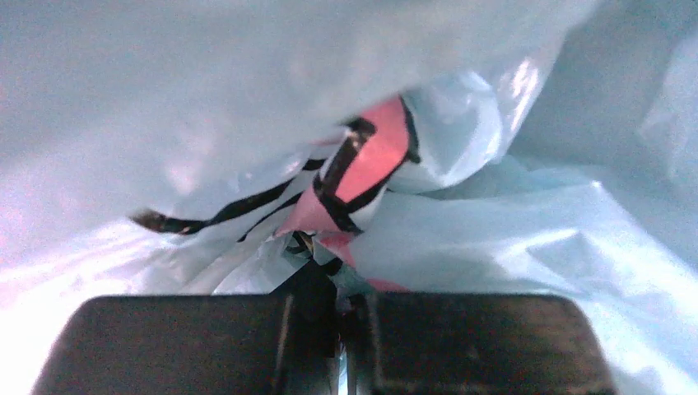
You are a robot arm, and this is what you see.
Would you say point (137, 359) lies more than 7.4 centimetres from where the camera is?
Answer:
No
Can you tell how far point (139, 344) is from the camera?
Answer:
From where the picture was taken, point (139, 344) is about 31 millimetres away.
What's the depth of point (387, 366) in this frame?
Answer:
The camera sees point (387, 366) at a depth of 31 millimetres.
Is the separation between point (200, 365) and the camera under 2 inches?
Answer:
Yes
